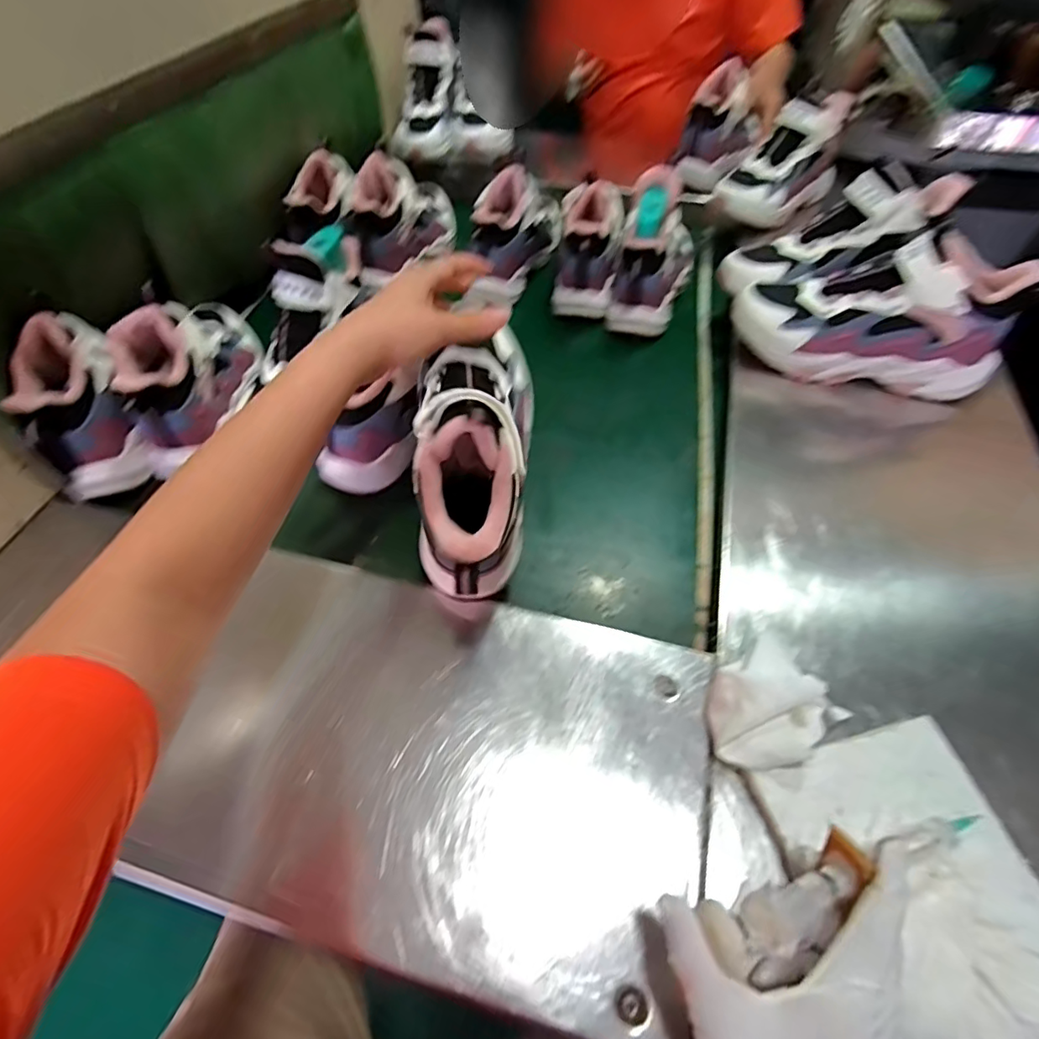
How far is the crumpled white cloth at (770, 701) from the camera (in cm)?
36.3
